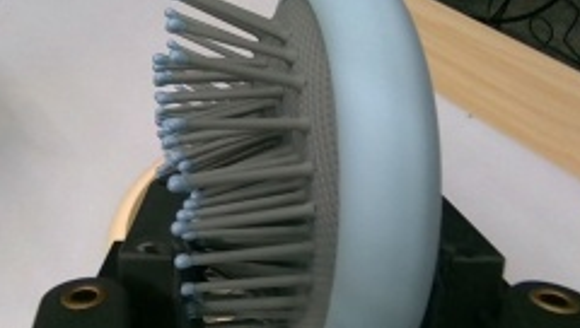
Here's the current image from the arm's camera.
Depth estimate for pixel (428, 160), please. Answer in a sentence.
The depth is 6.8cm.

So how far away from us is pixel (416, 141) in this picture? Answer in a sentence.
I'd estimate 6.8cm.

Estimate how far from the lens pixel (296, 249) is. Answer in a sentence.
That's 7.6cm.

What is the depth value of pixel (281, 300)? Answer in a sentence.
Pixel (281, 300) sits about 7.9cm away.

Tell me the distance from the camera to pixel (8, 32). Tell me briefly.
Roughly 44.5cm.

